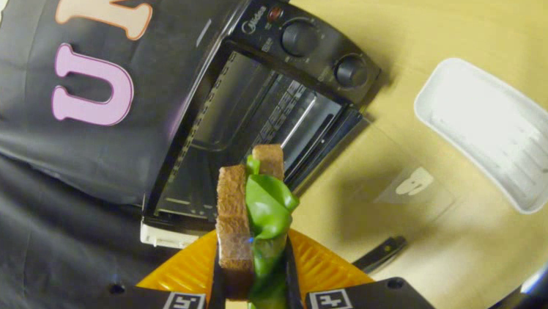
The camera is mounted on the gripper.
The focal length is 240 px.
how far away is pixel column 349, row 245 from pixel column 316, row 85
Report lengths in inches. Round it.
~8 inches
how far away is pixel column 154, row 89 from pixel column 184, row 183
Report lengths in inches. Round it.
~19 inches
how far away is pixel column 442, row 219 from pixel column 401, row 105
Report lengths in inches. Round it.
~6 inches
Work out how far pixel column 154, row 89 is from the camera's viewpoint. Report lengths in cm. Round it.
Roughly 65 centimetres from the viewpoint.
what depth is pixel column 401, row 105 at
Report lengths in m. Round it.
0.25 metres or so.
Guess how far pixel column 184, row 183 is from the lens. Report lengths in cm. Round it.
Pixel column 184, row 183 sits about 35 centimetres away.
